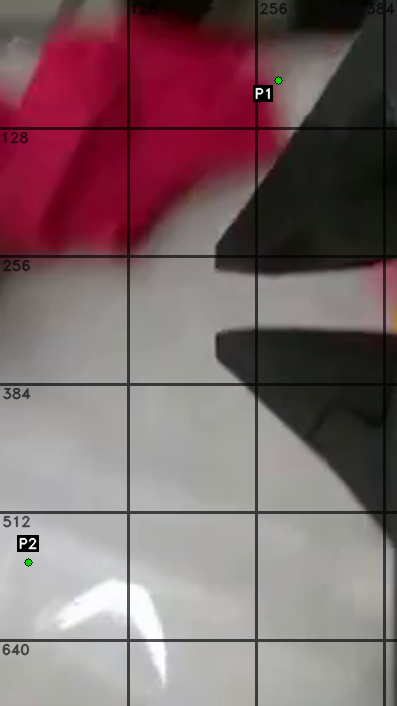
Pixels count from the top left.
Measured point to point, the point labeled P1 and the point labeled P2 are 30.8cm apart.
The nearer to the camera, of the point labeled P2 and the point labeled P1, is the point labeled P2.
